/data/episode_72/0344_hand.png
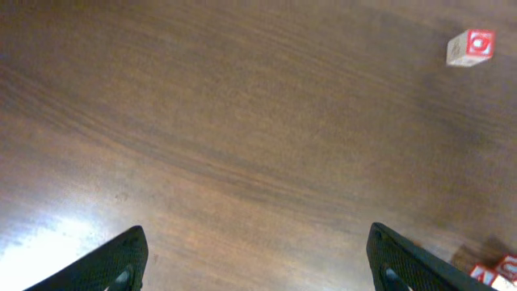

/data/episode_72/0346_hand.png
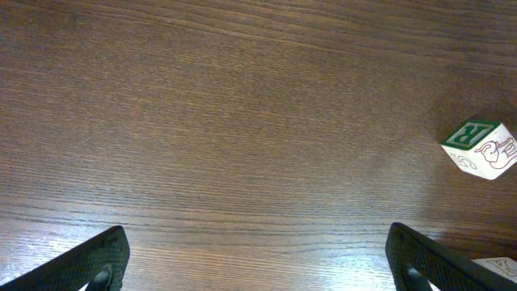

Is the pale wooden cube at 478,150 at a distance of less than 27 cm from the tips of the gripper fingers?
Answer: Yes
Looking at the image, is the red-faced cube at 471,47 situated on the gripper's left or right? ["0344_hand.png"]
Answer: right
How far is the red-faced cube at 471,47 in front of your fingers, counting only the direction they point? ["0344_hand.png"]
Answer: 24.3 cm along the approach axis.
